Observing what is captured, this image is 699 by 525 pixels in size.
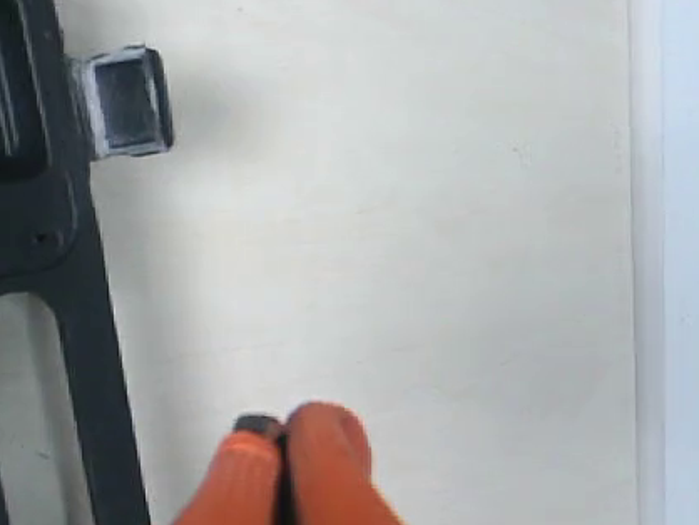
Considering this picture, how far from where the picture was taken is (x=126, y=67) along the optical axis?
189mm

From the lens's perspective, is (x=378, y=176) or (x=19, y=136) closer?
(x=19, y=136)

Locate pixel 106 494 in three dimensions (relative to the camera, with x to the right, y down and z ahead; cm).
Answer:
(-5.9, 5.6, 19.8)

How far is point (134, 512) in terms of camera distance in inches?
7.97

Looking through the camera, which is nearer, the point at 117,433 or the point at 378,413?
the point at 117,433

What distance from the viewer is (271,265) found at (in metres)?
0.268

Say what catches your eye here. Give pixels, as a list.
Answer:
- small clear latch (127, 101)

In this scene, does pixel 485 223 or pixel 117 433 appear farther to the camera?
pixel 485 223

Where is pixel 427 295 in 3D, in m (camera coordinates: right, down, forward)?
(0.029, 0.012, 0.308)

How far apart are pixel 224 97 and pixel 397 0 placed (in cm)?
8.0

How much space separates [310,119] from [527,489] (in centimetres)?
17.5

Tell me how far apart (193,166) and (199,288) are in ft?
0.124

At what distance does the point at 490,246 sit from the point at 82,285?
17.9cm

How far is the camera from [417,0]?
0.301 metres

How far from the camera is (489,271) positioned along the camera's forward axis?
1.071 feet

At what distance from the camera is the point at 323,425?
0.112 m

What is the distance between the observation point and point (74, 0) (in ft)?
0.748

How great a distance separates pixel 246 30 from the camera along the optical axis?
26.0 cm
